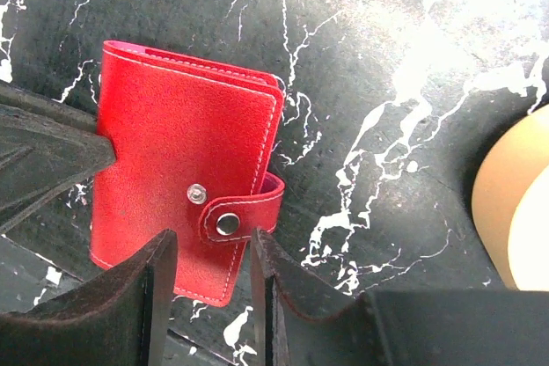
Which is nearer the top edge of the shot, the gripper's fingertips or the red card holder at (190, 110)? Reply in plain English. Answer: The red card holder at (190, 110) is nearer the top of the shot than the gripper's fingertips.
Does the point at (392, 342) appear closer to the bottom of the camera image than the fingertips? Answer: Yes.
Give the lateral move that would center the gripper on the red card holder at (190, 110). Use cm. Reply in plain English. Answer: From here, 0.8 centimeters left.
